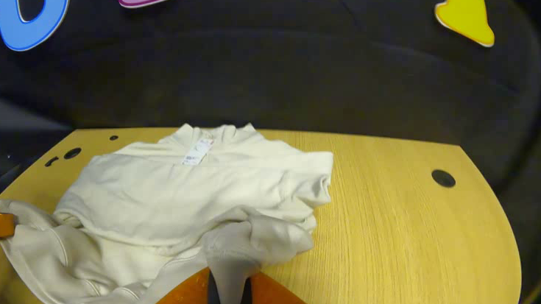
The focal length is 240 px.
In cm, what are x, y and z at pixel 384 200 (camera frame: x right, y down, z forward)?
(18.9, 8.4, 34.7)

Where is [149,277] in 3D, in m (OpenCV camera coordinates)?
(-0.128, 0.158, 0.201)

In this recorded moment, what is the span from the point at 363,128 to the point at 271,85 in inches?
9.13

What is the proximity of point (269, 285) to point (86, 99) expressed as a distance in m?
0.622

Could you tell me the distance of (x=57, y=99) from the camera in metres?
0.434

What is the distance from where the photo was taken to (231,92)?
0.444 meters

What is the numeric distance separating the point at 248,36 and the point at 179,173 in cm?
28.3

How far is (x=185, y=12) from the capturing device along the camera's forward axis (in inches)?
11.55

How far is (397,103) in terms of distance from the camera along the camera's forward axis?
427 mm

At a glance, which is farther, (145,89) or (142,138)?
(142,138)

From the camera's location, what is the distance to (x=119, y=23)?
292mm

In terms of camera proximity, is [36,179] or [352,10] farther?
[36,179]

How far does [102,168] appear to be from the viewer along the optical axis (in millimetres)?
361

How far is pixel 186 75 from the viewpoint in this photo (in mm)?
408

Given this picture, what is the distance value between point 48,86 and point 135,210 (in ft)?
1.578

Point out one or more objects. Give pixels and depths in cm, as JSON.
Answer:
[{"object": "collar", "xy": [218, 135], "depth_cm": 50.1}]

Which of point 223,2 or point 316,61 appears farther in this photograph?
point 316,61

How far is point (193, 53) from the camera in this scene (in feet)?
1.192
